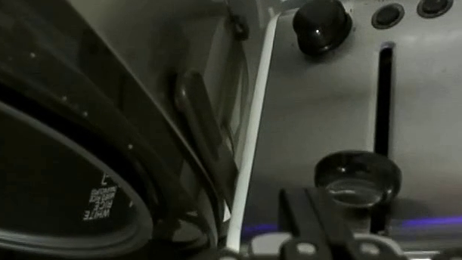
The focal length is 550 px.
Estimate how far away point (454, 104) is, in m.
0.237
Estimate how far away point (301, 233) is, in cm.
13.7
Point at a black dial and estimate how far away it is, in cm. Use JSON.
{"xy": [320, 22], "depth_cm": 28.3}
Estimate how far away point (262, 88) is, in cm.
30.5
